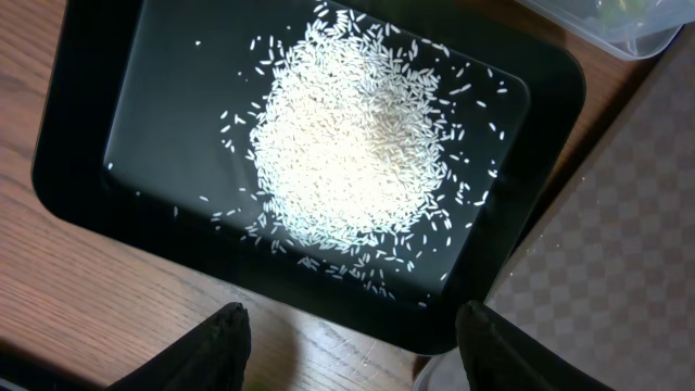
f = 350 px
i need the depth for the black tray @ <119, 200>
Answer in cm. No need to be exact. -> 24
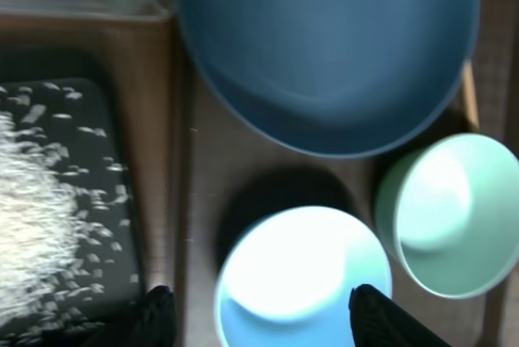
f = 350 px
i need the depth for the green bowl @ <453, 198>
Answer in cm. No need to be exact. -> 29
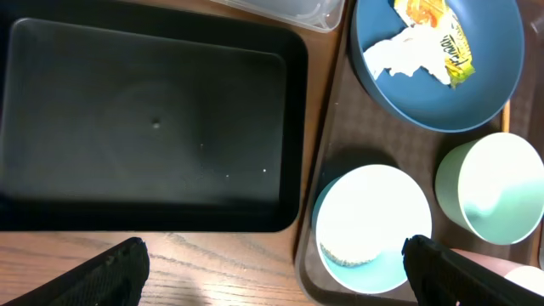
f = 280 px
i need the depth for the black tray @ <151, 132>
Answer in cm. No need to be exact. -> 26
